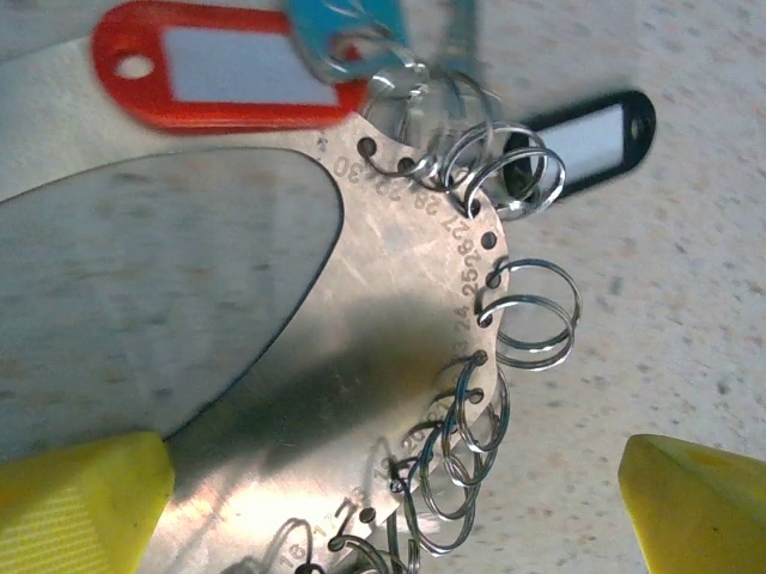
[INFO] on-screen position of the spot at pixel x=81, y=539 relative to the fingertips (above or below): below
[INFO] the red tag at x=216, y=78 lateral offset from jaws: left 0.032 meters
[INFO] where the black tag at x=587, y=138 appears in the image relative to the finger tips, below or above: above
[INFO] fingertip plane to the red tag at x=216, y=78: 0.025 meters
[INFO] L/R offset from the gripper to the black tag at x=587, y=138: right 0.050 meters
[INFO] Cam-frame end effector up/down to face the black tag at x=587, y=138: up
